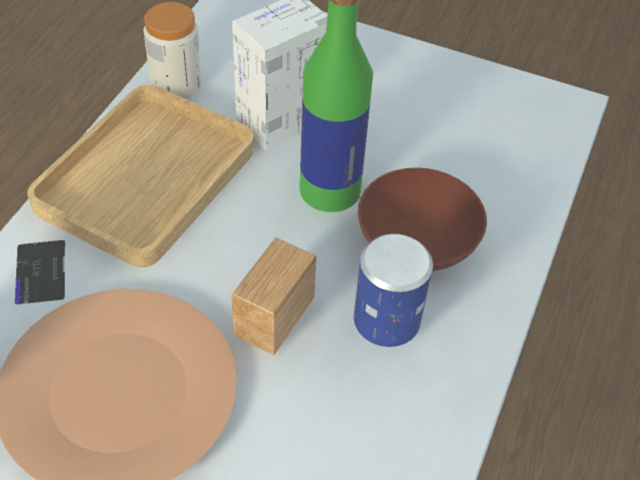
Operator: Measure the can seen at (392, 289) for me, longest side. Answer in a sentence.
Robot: Judging from the image, the can seen at (392, 289) is about 124mm long.
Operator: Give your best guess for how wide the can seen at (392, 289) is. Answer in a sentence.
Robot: Width-wise, the can seen at (392, 289) comes in at 71mm.
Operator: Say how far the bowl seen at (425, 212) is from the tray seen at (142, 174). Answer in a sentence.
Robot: Measured point to point, the bowl seen at (425, 212) and the tray seen at (142, 174) are 351mm apart.
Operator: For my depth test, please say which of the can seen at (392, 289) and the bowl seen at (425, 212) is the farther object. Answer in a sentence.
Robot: As for the can seen at (392, 289) and the bowl seen at (425, 212), the farther away is the bowl.
